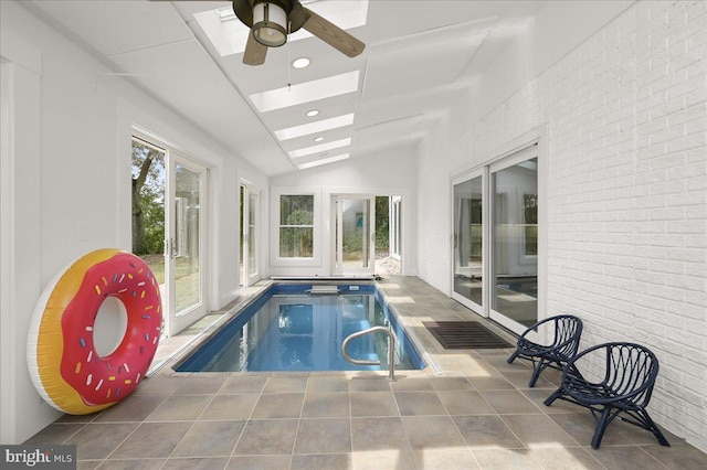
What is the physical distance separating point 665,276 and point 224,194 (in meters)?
4.47

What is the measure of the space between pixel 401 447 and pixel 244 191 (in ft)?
17.4

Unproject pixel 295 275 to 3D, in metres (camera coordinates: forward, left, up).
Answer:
(7.60, 1.22, -0.85)

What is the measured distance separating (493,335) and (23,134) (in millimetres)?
3758

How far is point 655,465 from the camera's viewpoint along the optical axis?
165cm

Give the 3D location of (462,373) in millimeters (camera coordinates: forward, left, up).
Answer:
(2641, -796, -1014)

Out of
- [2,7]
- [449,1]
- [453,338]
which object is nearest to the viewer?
[2,7]

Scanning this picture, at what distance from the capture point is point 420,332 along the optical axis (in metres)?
3.61

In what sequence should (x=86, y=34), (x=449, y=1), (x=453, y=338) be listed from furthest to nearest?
(x=453, y=338) → (x=449, y=1) → (x=86, y=34)

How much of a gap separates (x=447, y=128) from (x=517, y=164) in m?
2.12

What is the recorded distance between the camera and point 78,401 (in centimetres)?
188

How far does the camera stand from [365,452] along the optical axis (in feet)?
5.69

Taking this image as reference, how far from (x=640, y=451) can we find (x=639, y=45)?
2.15 m

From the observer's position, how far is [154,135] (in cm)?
305

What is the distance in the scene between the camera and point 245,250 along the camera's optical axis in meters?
6.36

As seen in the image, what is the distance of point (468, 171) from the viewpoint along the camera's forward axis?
4629 millimetres

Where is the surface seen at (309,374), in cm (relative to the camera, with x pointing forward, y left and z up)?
(264, 32, -102)

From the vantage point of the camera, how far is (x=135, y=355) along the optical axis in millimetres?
2266

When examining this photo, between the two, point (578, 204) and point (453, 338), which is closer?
point (578, 204)

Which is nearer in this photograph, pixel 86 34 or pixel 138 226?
pixel 86 34

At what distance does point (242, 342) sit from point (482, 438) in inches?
113

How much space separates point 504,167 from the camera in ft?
12.3
